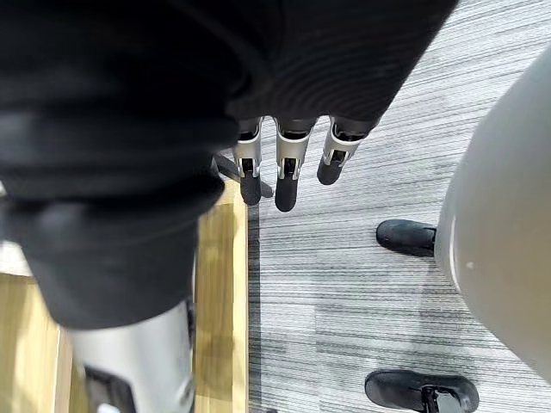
[request] Is the spot at (337,79) set back farther from the camera than the grey carpeted floor at (362,284)?
[reply] No
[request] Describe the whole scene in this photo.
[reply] Black and silver parts of a robotic hand fill much of the left and top of the view, over a grey streaked floor. Light wooden pieces are at the left, and a large, smooth, pale rounded object is at the right. Black rounded pieces stick out near the floor on the right side.
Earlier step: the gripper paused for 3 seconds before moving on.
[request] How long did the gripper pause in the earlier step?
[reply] The gripper paused for 3 seconds.
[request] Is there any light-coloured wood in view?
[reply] Yes, there is light-coloured wood on the left side.
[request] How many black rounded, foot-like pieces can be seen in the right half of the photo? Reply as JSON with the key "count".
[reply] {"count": 2}
